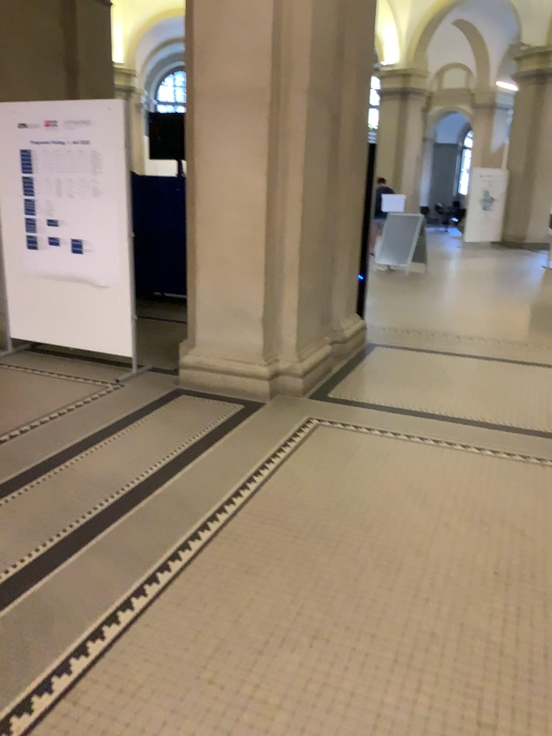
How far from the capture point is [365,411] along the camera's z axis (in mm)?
4070

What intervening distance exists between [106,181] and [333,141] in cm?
163

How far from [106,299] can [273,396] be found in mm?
1491

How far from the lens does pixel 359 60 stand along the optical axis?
4320 mm

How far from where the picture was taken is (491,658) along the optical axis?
6.38 ft

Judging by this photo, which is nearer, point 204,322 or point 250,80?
point 250,80

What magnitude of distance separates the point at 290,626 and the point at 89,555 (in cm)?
87

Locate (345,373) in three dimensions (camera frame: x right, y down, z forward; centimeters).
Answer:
(55, 11, 478)

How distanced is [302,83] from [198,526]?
2.79 meters

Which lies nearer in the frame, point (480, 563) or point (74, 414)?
point (480, 563)

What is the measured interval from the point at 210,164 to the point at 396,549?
8.90 feet

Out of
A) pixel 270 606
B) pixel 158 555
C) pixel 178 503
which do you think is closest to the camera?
pixel 270 606

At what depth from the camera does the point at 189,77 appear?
154 inches

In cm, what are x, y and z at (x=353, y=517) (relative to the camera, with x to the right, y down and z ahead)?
(35, 71, 276)

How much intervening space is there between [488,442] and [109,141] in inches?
126

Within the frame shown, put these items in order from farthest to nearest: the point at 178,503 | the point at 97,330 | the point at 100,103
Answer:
the point at 97,330
the point at 100,103
the point at 178,503

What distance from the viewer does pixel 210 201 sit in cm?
408

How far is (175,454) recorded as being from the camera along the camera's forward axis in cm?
335

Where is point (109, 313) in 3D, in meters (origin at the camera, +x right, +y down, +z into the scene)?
(-1.25, -0.35, 4.63)

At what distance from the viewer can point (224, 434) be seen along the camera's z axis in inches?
144

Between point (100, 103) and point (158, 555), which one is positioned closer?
point (158, 555)

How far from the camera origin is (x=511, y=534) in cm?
265

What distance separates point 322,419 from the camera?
3904 millimetres
